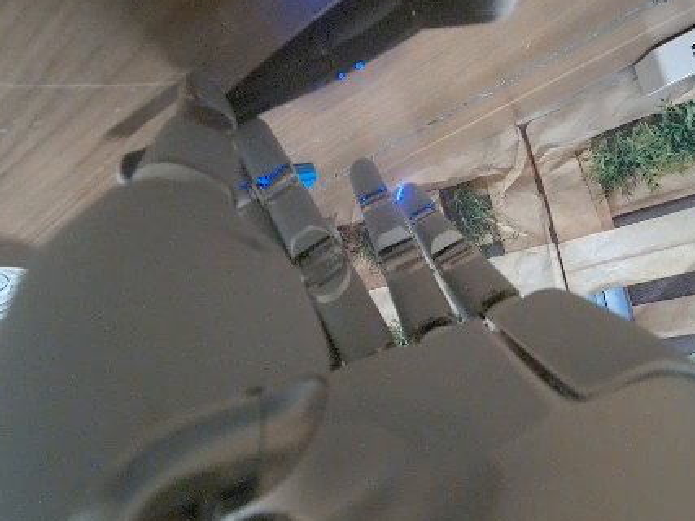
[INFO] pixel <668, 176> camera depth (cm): 47
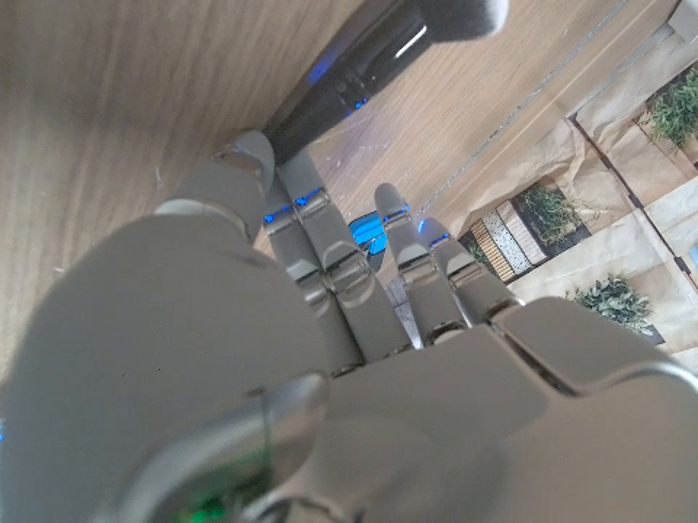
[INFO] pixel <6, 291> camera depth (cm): 13
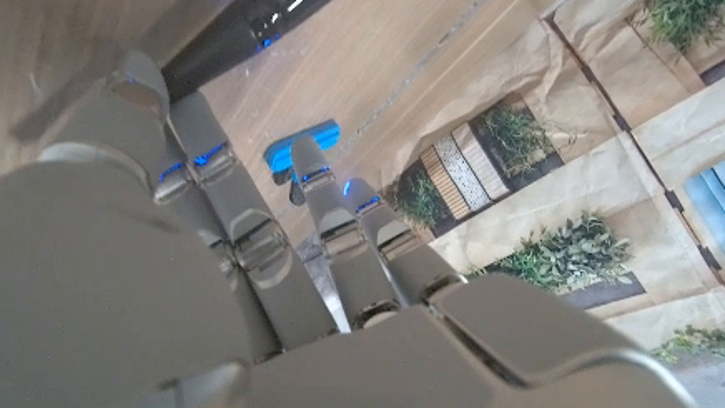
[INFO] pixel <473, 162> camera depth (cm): 61
